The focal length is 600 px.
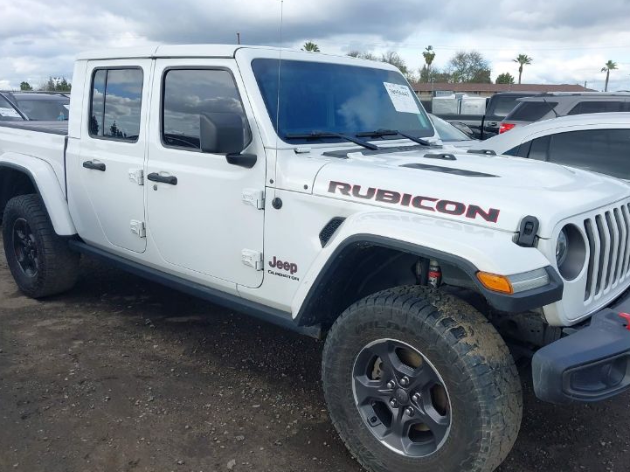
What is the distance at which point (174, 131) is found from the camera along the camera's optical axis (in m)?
3.74

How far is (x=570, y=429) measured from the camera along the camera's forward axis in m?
3.32

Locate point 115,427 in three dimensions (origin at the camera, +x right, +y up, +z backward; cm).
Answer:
(-108, -104, -329)

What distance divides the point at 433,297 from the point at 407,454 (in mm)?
730

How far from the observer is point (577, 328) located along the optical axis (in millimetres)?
2576

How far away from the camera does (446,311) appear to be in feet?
8.28

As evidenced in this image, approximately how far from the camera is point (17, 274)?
526cm

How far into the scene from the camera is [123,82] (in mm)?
4125

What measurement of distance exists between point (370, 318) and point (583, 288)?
36.4 inches

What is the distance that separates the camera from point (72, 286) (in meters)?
5.19

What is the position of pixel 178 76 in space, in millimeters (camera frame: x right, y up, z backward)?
(-837, 980, -3727)

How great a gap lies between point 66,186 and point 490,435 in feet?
11.9

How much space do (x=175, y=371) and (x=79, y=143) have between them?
1.83 m

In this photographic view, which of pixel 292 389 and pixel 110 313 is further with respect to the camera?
pixel 110 313

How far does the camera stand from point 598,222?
9.00 feet

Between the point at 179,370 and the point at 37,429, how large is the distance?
0.94m

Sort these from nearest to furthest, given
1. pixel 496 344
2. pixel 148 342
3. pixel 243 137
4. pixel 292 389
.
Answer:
pixel 496 344 < pixel 243 137 < pixel 292 389 < pixel 148 342

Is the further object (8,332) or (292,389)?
(8,332)

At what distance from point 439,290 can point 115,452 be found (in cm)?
182

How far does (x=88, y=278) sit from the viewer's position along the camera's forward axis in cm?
587

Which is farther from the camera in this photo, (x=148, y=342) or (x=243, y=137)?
(x=148, y=342)

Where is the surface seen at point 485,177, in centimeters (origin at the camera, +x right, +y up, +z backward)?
(81, 28, -286)

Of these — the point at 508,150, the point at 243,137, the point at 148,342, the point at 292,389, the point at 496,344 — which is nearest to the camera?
the point at 496,344
